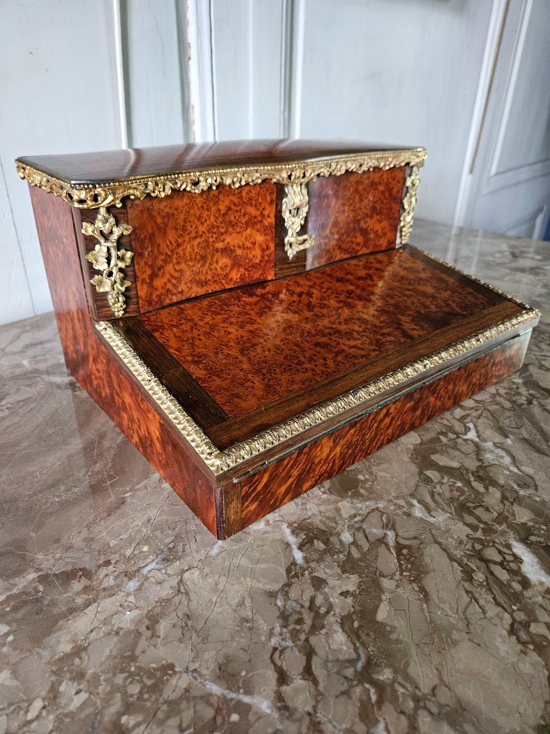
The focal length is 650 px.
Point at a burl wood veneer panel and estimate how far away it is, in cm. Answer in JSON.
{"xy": [313, 327], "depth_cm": 54.0}
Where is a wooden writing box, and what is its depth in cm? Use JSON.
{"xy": [259, 309], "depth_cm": 55.7}
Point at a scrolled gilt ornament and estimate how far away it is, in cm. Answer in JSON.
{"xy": [217, 177], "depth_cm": 52.3}
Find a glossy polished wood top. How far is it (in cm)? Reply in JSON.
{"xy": [190, 157], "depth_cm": 56.3}
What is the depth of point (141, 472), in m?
0.52
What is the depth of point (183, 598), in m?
0.43
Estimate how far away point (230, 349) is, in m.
0.50
